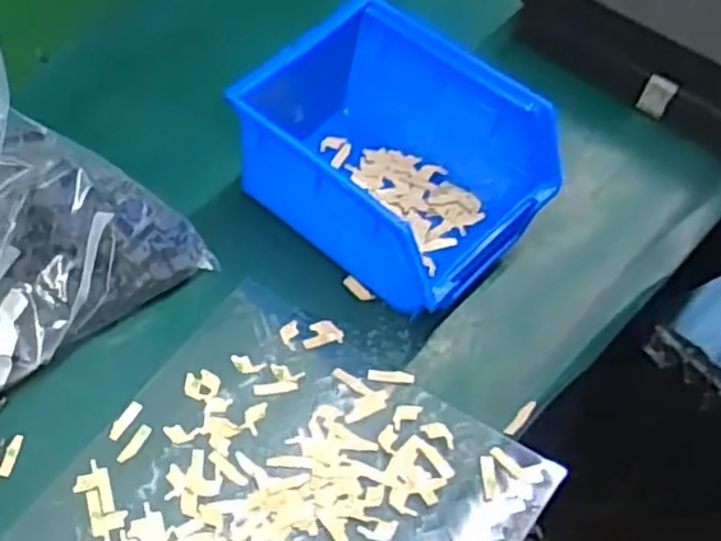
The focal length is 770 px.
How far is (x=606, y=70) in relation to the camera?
535 millimetres

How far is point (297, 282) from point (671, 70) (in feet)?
0.824

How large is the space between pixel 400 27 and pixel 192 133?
0.125 m

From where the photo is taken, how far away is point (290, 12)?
20.95 inches

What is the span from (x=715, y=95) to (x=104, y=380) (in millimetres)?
376

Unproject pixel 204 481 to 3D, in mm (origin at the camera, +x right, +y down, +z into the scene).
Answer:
(-73, 98, 345)

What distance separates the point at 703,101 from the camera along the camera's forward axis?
0.513m

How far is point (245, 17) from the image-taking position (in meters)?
0.520

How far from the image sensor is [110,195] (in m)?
0.375

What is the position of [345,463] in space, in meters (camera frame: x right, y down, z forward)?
(-0.009, 0.091, 0.363)

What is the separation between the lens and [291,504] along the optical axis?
34.7 cm

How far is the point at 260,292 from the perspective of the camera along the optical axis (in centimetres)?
41.6

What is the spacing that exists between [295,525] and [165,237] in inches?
6.25

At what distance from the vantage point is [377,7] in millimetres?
439

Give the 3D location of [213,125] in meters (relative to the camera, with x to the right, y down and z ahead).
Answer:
(-0.090, -0.084, 0.464)

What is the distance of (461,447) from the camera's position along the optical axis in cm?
37.5

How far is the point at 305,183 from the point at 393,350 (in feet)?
0.312
